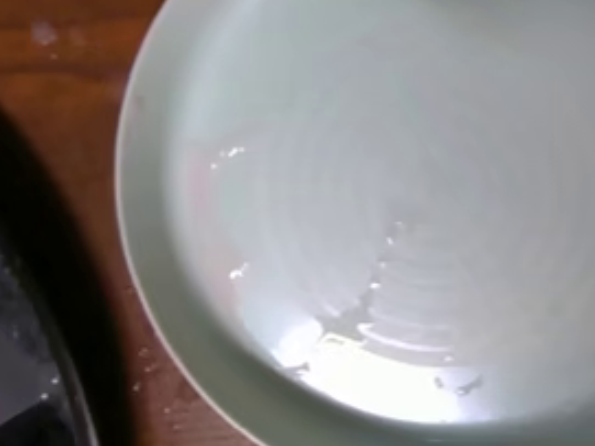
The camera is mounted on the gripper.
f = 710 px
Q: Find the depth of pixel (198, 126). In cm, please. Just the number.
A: 23.1
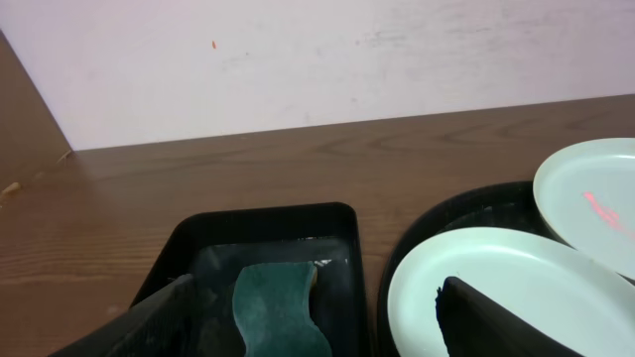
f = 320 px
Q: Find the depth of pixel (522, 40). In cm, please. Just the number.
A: 53.0
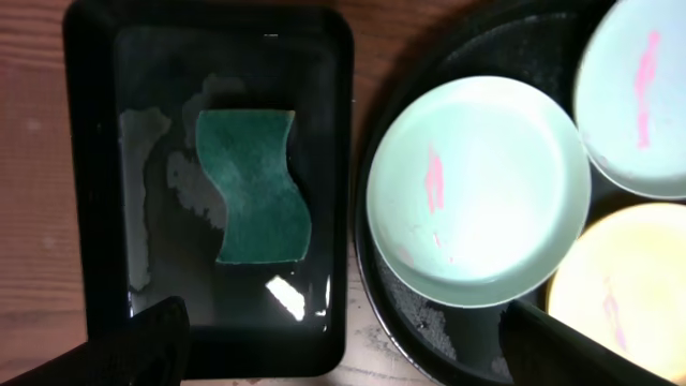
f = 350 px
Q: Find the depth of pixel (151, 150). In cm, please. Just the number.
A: 27.4
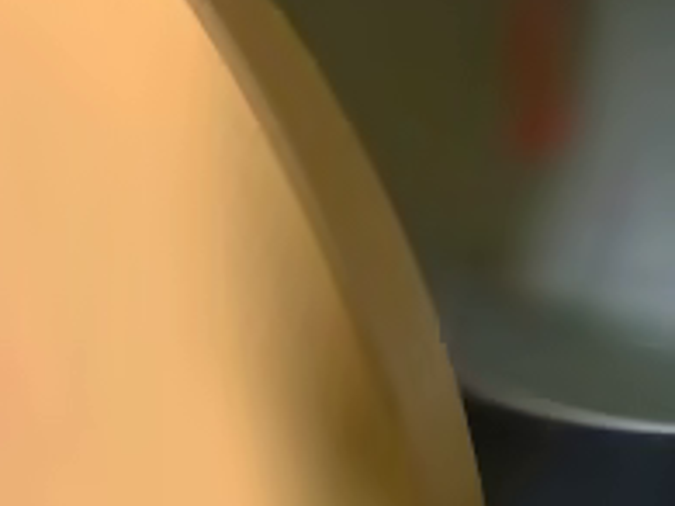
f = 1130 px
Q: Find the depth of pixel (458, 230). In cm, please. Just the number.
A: 19.9
